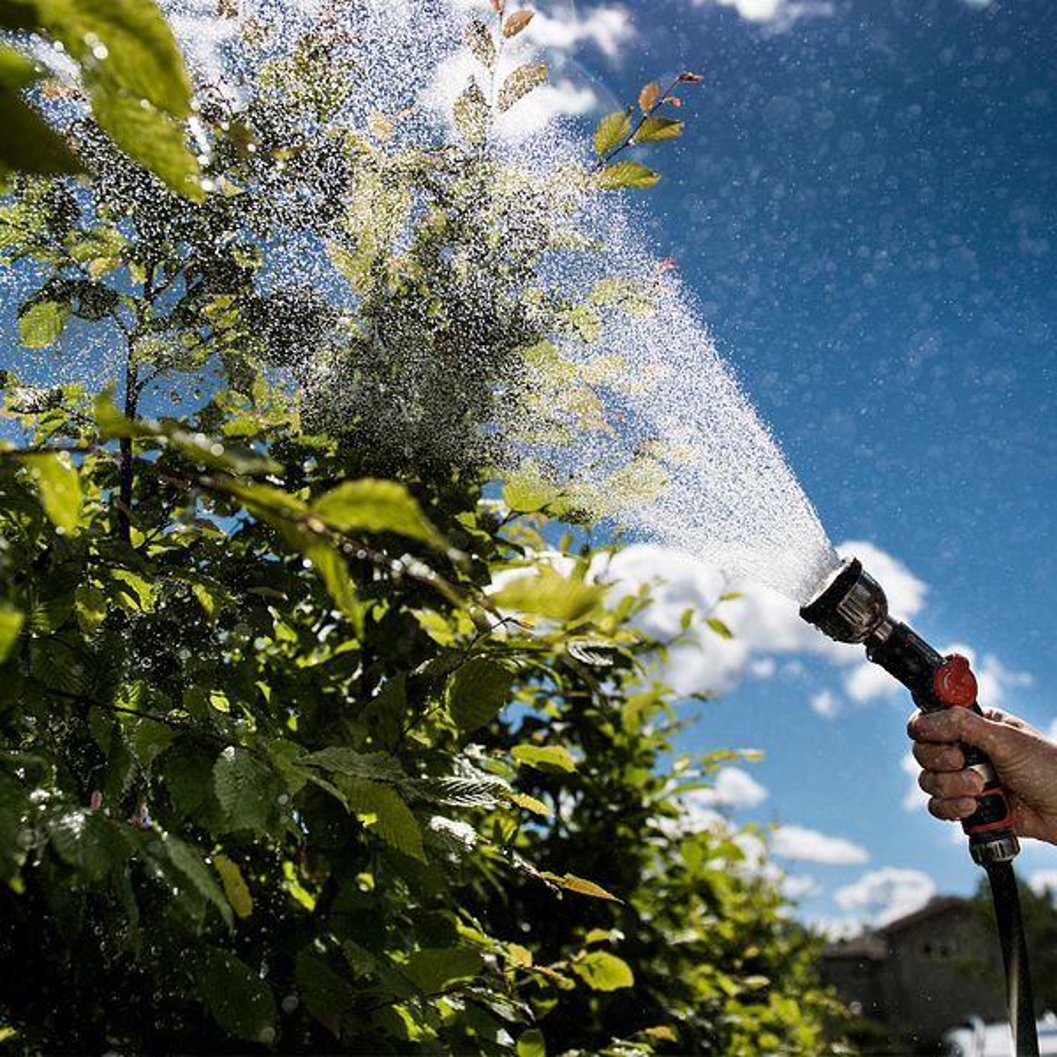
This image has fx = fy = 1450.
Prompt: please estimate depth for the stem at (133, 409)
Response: About 1.95m.

